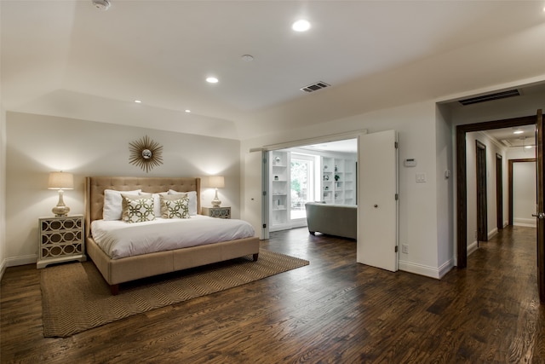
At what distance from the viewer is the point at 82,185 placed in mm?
4555

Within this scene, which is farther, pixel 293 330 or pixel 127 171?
pixel 127 171

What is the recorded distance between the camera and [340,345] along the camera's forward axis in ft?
6.70

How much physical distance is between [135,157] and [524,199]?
408 inches

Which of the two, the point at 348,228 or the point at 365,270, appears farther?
the point at 348,228

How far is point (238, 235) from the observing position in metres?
4.04

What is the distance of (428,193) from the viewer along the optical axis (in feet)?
11.6

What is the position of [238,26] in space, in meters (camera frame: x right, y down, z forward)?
(-0.29, -1.32, 2.33)

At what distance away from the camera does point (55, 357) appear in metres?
1.89

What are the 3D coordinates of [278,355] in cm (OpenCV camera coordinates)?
(5, 122, 193)

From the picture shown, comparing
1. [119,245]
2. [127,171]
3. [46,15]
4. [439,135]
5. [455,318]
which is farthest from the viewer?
[127,171]

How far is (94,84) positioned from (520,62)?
4.92m

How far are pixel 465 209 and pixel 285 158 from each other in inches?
168

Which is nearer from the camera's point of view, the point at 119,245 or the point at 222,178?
the point at 119,245

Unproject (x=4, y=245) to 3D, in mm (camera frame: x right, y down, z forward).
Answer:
(-3777, 889, 3850)

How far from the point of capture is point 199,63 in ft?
9.99

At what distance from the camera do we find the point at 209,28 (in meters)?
2.36

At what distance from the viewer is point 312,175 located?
27.9 ft

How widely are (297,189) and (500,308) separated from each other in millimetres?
5769

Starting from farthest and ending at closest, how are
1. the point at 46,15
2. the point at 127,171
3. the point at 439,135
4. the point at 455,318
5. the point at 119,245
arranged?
the point at 127,171 > the point at 439,135 > the point at 119,245 > the point at 455,318 > the point at 46,15

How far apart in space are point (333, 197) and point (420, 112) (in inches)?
223

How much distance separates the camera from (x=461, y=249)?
4.00 meters

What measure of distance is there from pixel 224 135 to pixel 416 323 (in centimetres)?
512
